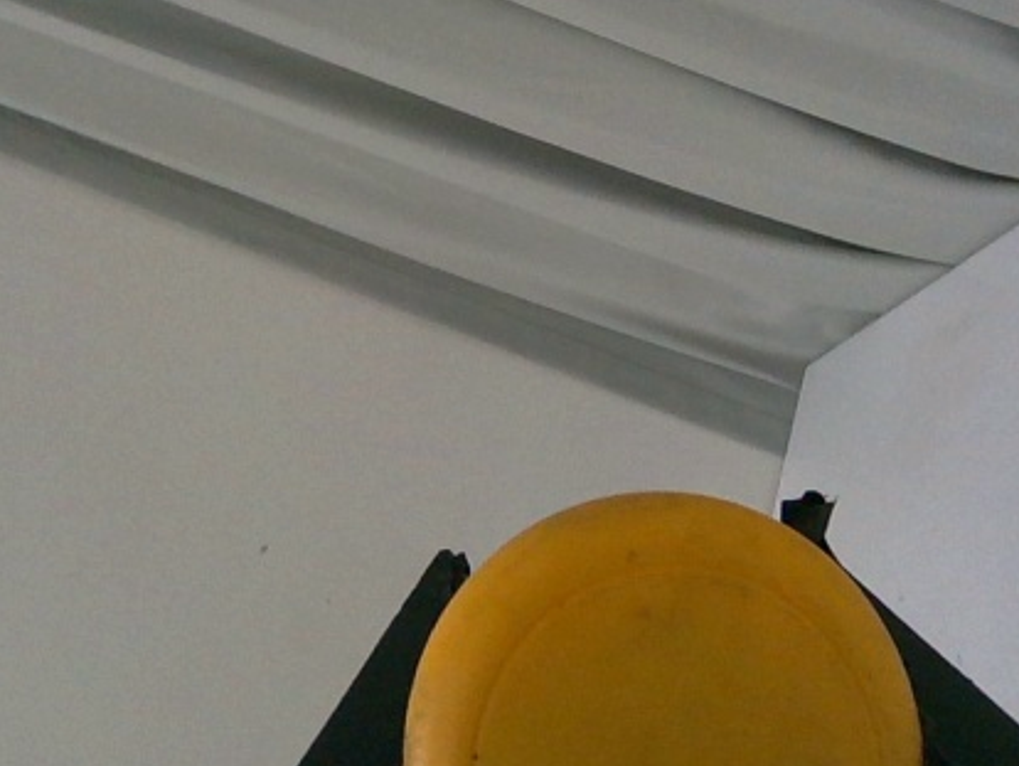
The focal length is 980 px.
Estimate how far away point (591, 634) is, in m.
0.070
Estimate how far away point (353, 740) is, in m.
0.071
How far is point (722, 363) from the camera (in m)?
0.978
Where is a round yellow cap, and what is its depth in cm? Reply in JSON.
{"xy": [665, 715], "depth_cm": 6.8}
